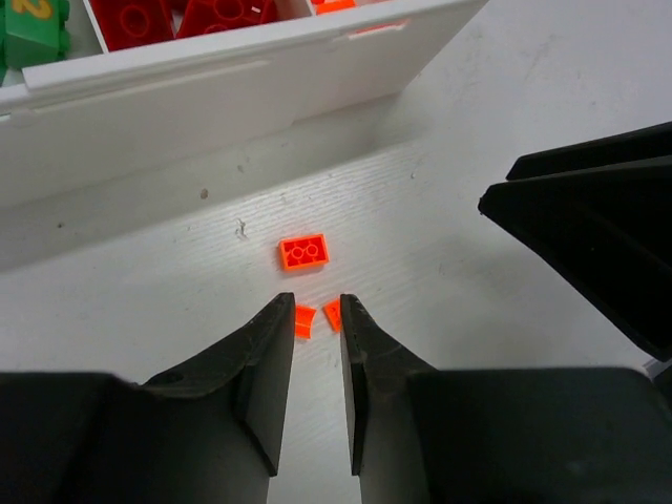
Turning the camera which way, left or right, would fail to move the green lego @ <36, 36> toward the centre of the frame?
right

To pan the camera from the green lego @ <36, 36> toward the small orange plastic brick @ <307, 251>, which way should it turn, left or right?
right

